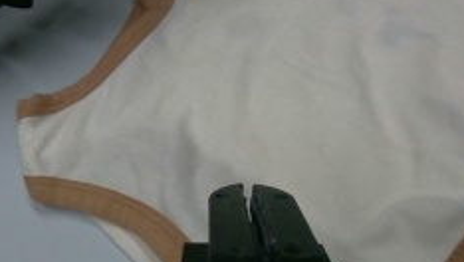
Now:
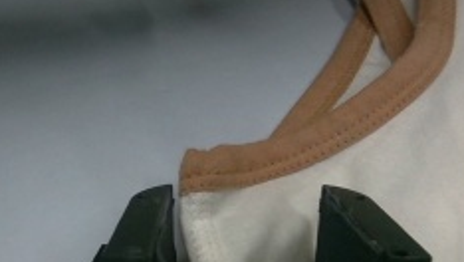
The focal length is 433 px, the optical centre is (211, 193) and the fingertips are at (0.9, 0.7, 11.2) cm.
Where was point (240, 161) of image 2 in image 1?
[51, 100]
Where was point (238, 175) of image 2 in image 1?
[50, 107]
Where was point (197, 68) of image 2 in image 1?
[40, 59]
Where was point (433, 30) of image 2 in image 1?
out of view
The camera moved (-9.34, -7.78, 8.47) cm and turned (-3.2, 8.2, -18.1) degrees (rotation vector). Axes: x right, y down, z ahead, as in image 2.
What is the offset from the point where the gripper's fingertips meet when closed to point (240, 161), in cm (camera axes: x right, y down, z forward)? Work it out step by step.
In image 1: (51, 100)
Lens distortion: small
With the camera's turn undone = (51, 100) rotated by (3.2, -8.2, 18.1) degrees = (19, 9)
Parallax in x = 19 - 240 = -221 px
Pixels from centre = 19 - 211 = -192 px
Depth = (focal length * move right - pixels from centre * move ahead) / parallax = (433 * (-9.34) - (-192) * 8.47) / (-221) = (-4044.22 - (-1626.24)) / (-221) = -2417.98 / (-221) = 10.9 cm
Right of the camera = (x - centre x) * depth / focal length = (240 - 211) * 10.9 / 433 = 0.7 cm
Down from the camera = (y - centre y) * depth / focal length = (161 - 193) * 10.9 / 433 = -0.8 cm
From the fingertips = (right, down, depth) - fingertips = (0.7, -0.8, 10.9) - (0.9, 0.7, 11.2) = (-0.2, -1.5, -0.3) cm
Would the fingertips close on that exact spot? maybe
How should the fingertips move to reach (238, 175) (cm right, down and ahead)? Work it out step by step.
In image 1: (50, 107)
Lens distortion: small
With the camera's turn undone = (50, 107) rotated by (3.2, -8.2, 18.1) degrees = (15, 16)
Parallax in x = 15 - 238 = -223 px
Pixels from centre = 15 - 211 = -196 px
Depth = (focal length * move right - pixels from centre * move ahead) / parallax = (433 * (-9.34) - (-196) * 8.47) / (-223) = (-4044.22 - (-1660.12)) / (-223) = -2384.1 / (-223) = 10.7 cm
Right of the camera = (x - centre x) * depth / focal length = (238 - 211) * 10.7 / 433 = 0.7 cm
Down from the camera = (y - centre y) * depth / focal length = (175 - 193) * 10.7 / 433 = -0.4 cm
From the fingertips = (right, down, depth) - fingertips = (0.7, -0.4, 10.7) - (0.9, 0.7, 11.2) = (-0.2, -1.1, -0.5) cm
Would the fingertips close on that exact spot? maybe
